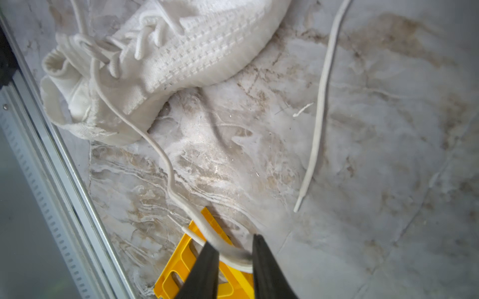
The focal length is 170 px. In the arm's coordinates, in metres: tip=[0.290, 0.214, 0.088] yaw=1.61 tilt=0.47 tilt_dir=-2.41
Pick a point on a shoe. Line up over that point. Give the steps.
Shoe: at (183, 44)
Going straight down, the gripper lands at: (259, 196)
Error right in the image ≈ -0.051 m
Error up in the image ≈ 0.118 m
Image right, in the arm's axes = (cos(yaw), sin(yaw)) = (cos(1.61), sin(1.61)) = (-0.039, 0.999)
Image up, in the arm's axes = (-sin(yaw), cos(yaw)) = (-0.999, -0.039)
Move = error right · image right + error up · image up = -0.051 · (-0.039, 0.999) + 0.118 · (-0.999, -0.039) = (-0.116, -0.056) m
New position = tip + move = (0.290, 0.214) + (-0.116, -0.056) = (0.174, 0.158) m
Length of the move = √((-0.116)² + (-0.056)²) = 0.129 m
Lined up already (within 0.02 m)? 0.129 ≥ 0.02, so no
